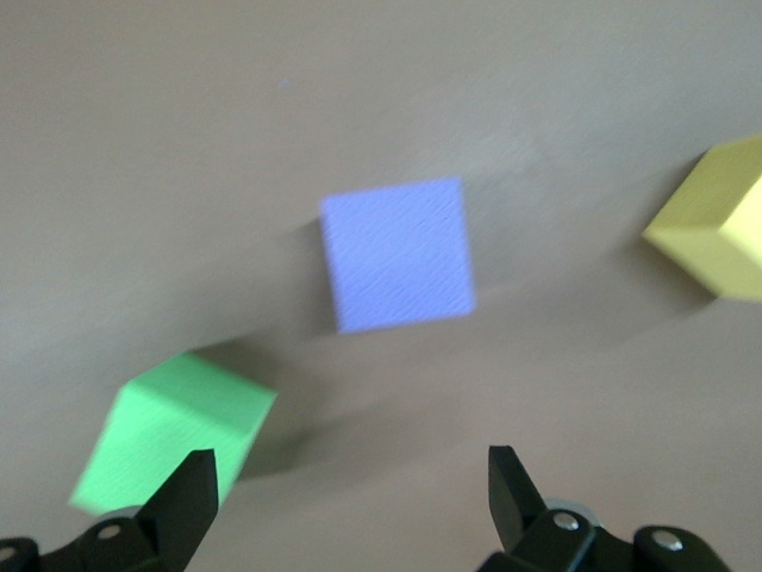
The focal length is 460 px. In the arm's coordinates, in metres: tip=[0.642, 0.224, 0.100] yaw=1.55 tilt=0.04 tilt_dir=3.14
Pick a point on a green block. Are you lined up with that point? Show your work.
Green block: pixel (186, 405)
Where the gripper would land: (363, 378)
Offset right in the picture ~ -0.079 m
Offset up in the picture ~ 0.003 m
Picture right, in the arm's axes = (cos(yaw), sin(yaw)) = (cos(1.55), sin(1.55)) = (0.021, 1.000)
Picture up, in the arm's axes = (-sin(yaw), cos(yaw)) = (-1.000, 0.021)
Move = offset right * picture right + offset up * picture up = -0.079 * (0.021, 1.000) + 0.003 * (-1.000, 0.021) = (-0.005, -0.079) m
Goal = tip + move = (0.642, 0.224) + (-0.005, -0.079) = (0.637, 0.145) m
Length of the move = sqrt((-0.005)**2 + (-0.079)**2) = 0.079 m
Lined up (within 0.02 m)? 0.079 >= 0.02, so no
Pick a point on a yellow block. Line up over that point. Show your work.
Yellow block: pixel (707, 229)
Where the gripper would land: (363, 378)
Offset right in the picture ~ 0.166 m
Offset up in the picture ~ 0.081 m
Picture right, in the arm's axes = (cos(yaw), sin(yaw)) = (cos(1.55), sin(1.55)) = (0.021, 1.000)
Picture up, in the arm's axes = (-sin(yaw), cos(yaw)) = (-1.000, 0.021)
Move = offset right * picture right + offset up * picture up = 0.166 * (0.021, 1.000) + 0.081 * (-1.000, 0.021) = (-0.078, 0.168) m
Goal = tip + move = (0.642, 0.224) + (-0.078, 0.168) = (0.564, 0.392) m
Length of the move = sqrt((-0.078)**2 + 0.168**2) = 0.185 m
Lined up before the move (within 0.02 m)? 0.185 >= 0.02, so no
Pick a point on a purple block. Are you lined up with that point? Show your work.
Purple block: pixel (395, 238)
Where the gripper would land: (363, 378)
Offset right in the picture ~ 0.017 m
Offset up in the picture ~ 0.077 m
Picture right, in the arm's axes = (cos(yaw), sin(yaw)) = (cos(1.55), sin(1.55)) = (0.021, 1.000)
Picture up, in the arm's axes = (-sin(yaw), cos(yaw)) = (-1.000, 0.021)
Move = offset right * picture right + offset up * picture up = 0.017 * (0.021, 1.000) + 0.077 * (-1.000, 0.021) = (-0.077, 0.019) m
Goal = tip + move = (0.642, 0.224) + (-0.077, 0.019) = (0.565, 0.243) m
Length of the move = sqrt((-0.077)**2 + 0.019**2) = 0.079 m
Lined up (within 0.02 m)? 0.079 >= 0.02, so no
